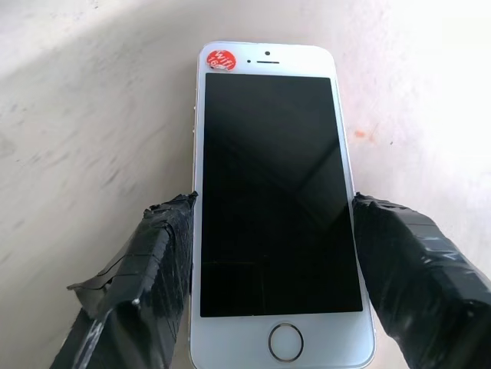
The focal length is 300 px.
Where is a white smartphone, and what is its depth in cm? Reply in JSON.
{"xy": [280, 300], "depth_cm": 8.7}
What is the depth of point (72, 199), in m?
0.104
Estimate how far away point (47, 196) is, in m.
0.103
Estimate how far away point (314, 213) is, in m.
0.098
